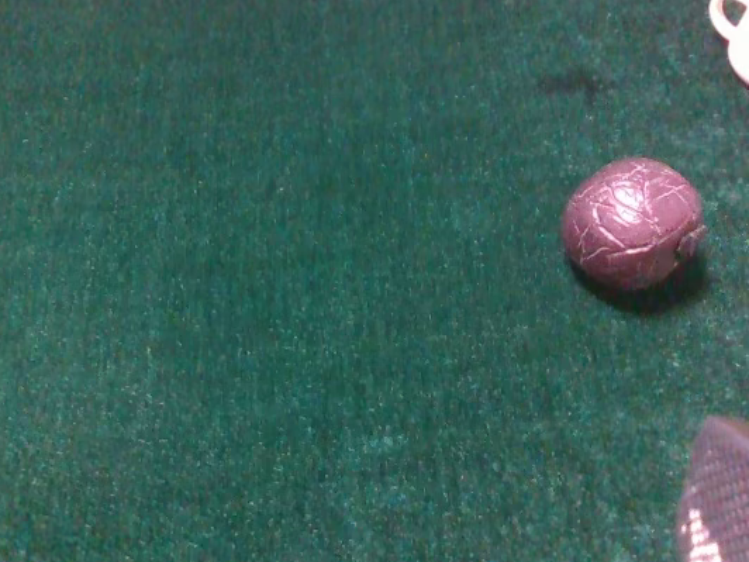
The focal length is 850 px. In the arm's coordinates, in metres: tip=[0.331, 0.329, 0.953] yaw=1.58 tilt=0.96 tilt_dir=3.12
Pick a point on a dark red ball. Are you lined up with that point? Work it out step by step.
Dark red ball: pixel (632, 221)
Where the gripper would land, going straight down: below the picture
Gap right in the picture: about 0.150 m
Gap up in the picture: about 0.179 m
Picture right, in the arm's axes = (cos(yaw), sin(yaw)) = (cos(1.58), sin(1.58)) = (-0.009, 1.000)
Picture up, in the arm's axes = (-sin(yaw), cos(yaw)) = (-1.000, -0.009)
Move = gap right * picture right + gap up * picture up = 0.150 * (-0.009, 1.000) + 0.179 * (-1.000, -0.009) = (-0.180, 0.148) m
Target = tip + move = (0.331, 0.329) + (-0.180, 0.148) = (0.151, 0.477) m
Distance to move = sqrt((-0.180)^2 + 0.148^2) = 0.233 m
Lined up (within 0.02 m)? 0.233 >= 0.02, so no
